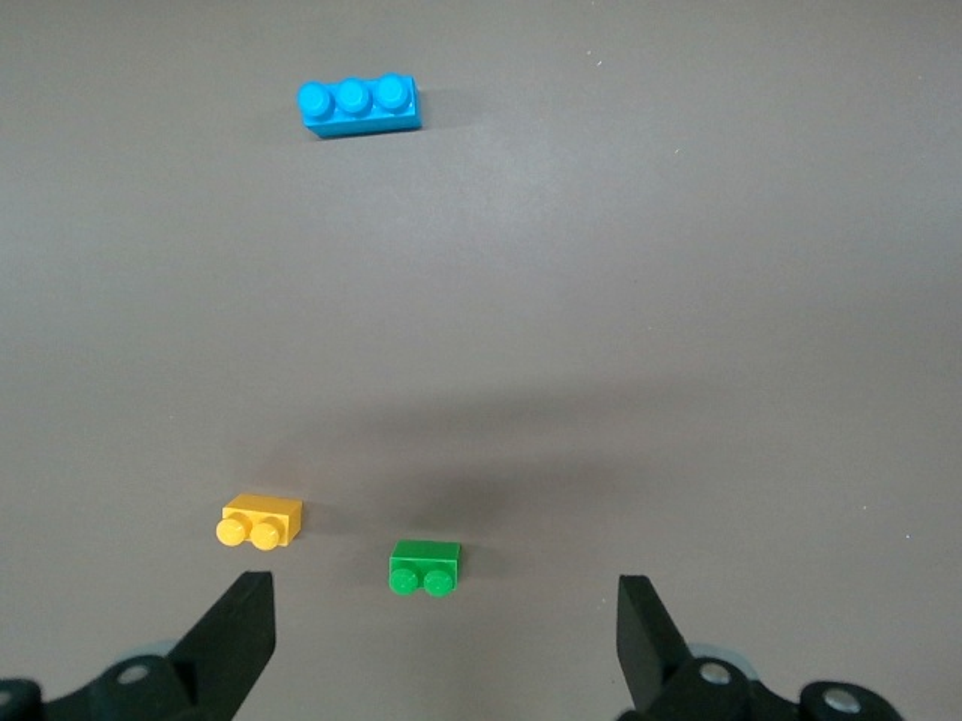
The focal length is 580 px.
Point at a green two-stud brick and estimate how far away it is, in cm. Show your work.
Location: (427, 567)
Opposite edges: (388, 569), (459, 569)
Size in the image = 459 - 388 = 71 px
Physical size ≈ 6.5 cm
Distance = focal length * physical size / size in the image = 580 * 6.5 / 71 = 53.1 cm
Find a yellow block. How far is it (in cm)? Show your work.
Location: (265, 521)
Opposite edges: (221, 517), (301, 527)
Size in the image = sqrt((301 - 221)^2 + (527 - 517)^2) = 81 px
Physical size ≈ 7.3 cm
Distance = focal length * physical size / size in the image = 580 * 7.3 / 81 = 52.3 cm
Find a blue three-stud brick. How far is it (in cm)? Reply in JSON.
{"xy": [359, 107], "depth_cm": 46.7}
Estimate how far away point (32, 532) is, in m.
0.58
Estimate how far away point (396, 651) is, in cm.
59.8
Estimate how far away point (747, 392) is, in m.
0.55
